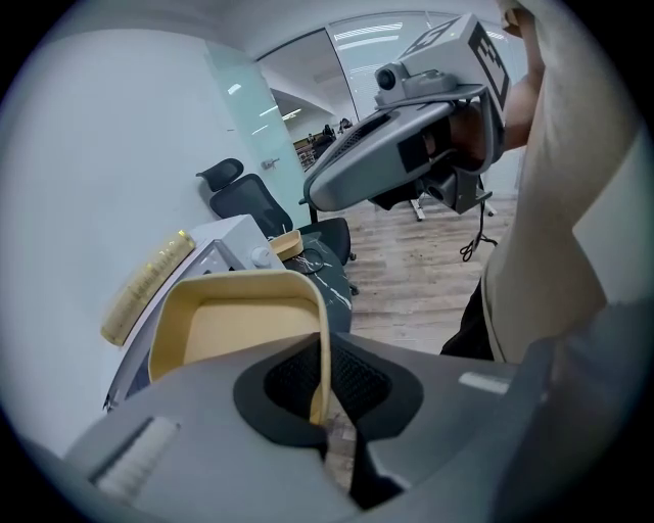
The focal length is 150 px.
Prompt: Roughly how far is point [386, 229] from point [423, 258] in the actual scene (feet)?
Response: 1.9

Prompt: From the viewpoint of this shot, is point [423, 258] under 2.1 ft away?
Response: No

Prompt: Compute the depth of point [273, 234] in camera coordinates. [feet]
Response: 3.3

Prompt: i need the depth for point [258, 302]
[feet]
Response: 0.5

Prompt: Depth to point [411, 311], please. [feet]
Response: 3.1

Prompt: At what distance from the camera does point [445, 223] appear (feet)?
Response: 4.7

